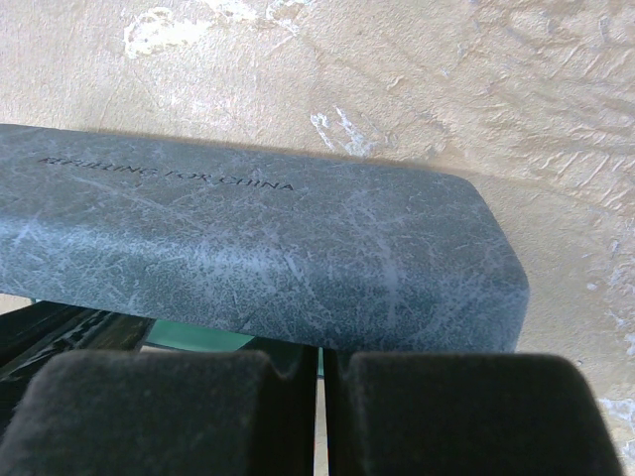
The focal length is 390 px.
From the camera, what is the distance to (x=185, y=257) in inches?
2.65

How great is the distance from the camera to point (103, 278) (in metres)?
0.07

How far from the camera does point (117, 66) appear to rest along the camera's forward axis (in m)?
0.14

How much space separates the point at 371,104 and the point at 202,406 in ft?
0.40

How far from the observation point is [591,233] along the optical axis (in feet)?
0.43

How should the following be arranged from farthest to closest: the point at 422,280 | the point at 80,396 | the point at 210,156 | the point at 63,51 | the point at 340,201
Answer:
1. the point at 63,51
2. the point at 210,156
3. the point at 340,201
4. the point at 422,280
5. the point at 80,396

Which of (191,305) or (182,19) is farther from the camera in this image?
(182,19)

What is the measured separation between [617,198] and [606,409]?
8.2 centimetres

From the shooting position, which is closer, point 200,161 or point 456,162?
point 200,161

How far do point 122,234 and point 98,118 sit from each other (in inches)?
4.25

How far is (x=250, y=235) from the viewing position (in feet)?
0.24

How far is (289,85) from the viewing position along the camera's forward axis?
0.14m

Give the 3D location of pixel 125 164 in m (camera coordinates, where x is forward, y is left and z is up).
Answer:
(0.102, 0.052, 0.021)

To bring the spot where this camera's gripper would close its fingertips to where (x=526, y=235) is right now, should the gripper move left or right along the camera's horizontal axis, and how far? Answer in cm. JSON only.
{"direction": "right", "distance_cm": 7.2}

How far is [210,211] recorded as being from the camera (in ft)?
0.26

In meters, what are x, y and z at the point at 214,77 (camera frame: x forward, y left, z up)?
(0.139, 0.039, 0.059)

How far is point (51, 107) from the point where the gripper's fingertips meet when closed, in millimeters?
128

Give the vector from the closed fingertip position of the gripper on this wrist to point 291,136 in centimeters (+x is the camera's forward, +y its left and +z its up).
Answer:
(-0.9, 1.1, 5.4)

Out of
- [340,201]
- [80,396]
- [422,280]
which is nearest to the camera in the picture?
[80,396]

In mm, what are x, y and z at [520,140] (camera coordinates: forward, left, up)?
(128, -65, 34)

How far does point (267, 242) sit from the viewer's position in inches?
2.77

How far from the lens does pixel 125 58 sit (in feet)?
0.47

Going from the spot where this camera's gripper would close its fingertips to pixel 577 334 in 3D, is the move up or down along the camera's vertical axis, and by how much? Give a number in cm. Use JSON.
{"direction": "down", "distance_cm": 1.8}

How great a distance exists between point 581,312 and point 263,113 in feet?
0.45

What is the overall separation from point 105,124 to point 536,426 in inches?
6.66

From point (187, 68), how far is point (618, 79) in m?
0.14

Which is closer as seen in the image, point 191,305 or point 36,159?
point 191,305
